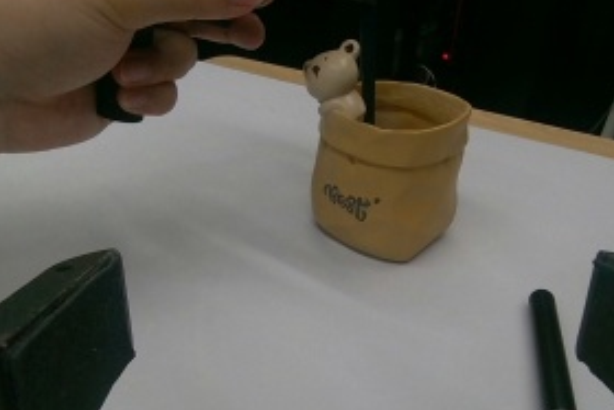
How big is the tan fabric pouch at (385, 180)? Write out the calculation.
Physical span ≈ 10.1 cm
Endpoints: (374, 255), (401, 84)
Span in the image = √((401 − 374)² + (255 − 84)²) = 173 px
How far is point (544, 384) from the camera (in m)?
0.187
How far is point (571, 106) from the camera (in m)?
1.546
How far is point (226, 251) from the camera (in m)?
0.277
